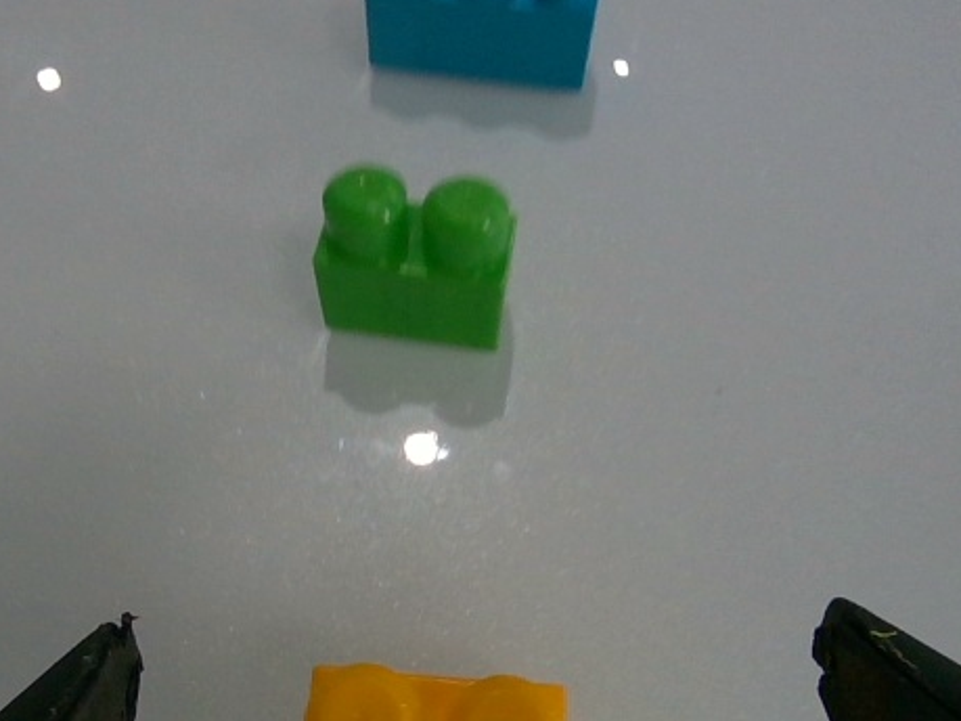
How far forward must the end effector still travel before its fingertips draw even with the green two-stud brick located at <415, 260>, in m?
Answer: Roughly 0.19 m.
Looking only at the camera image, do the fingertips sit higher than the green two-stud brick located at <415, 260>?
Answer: Nope.
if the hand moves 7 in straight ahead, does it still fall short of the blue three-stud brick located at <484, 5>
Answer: Yep.
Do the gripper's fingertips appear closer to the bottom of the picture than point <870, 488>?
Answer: Yep.
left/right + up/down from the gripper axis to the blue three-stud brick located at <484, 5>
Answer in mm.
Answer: 35 mm to the right / 51 mm up.
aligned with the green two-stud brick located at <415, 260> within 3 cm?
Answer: Yep.
